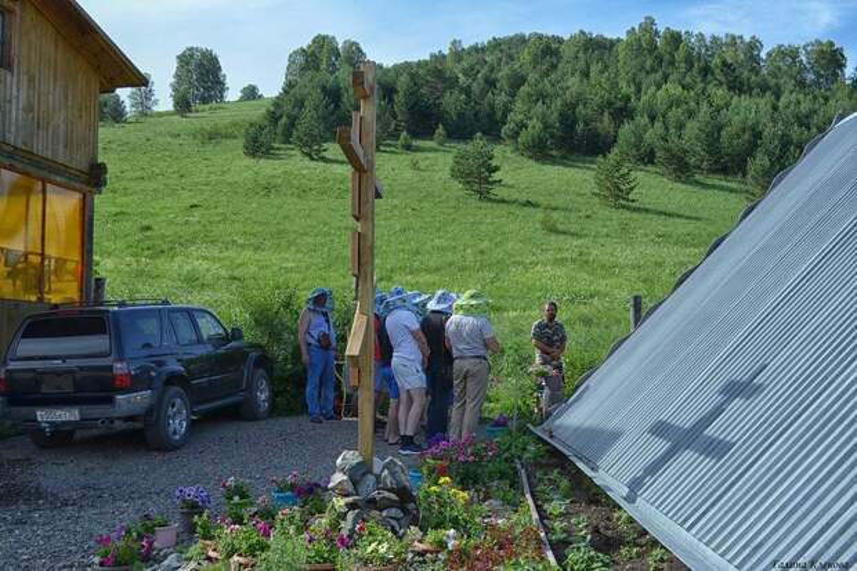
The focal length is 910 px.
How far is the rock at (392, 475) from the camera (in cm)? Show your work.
Edges: (393, 456), (393, 490)
True size ≈ 24.6 cm
Size in pixels = 490 - 456 = 34 px
Depth = focal length · true size / size in pixels = 910 · 24.6 / 34 = 658.4 cm
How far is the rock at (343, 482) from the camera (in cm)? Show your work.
Edges: (327, 486), (354, 486)
True size ≈ 19.1 cm
Size in pixels = 354 - 327 = 27 px
Depth = focal length · true size / size in pixels = 910 · 19.1 / 27 = 643.7 cm
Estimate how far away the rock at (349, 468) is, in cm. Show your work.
Edges: (339, 454), (366, 474)
True size ≈ 24.4 cm
Size in pixels = √((366 - 339)² + (474 - 454)²) = 34 px
Depth = focal length · true size / size in pixels = 910 · 24.4 / 34 = 653.1 cm
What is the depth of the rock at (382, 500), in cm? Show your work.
Edges: (367, 502), (399, 497)
True size ≈ 22.5 cm
Size in pixels = √((399 - 367)² + (502 - 497)²) = 32 px
Depth = focal length · true size / size in pixels = 910 · 22.5 / 32 = 639.8 cm
